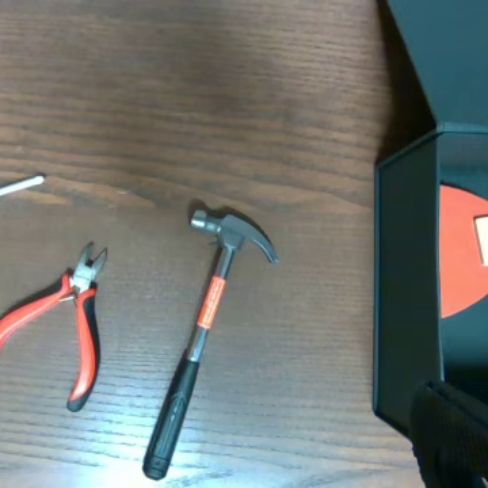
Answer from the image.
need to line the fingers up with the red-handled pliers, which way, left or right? left
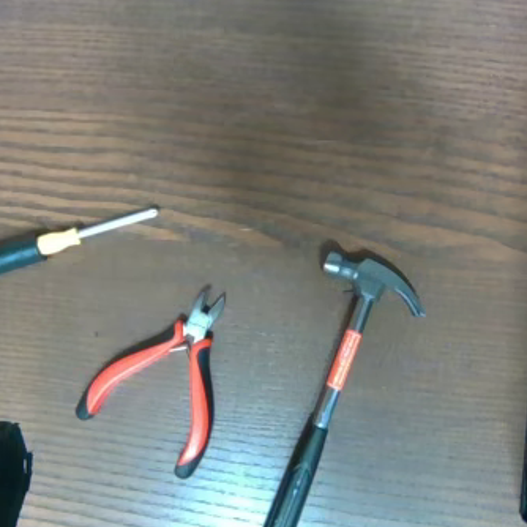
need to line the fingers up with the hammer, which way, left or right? right
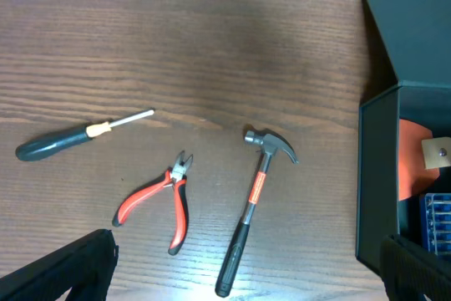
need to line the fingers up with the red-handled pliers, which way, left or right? left
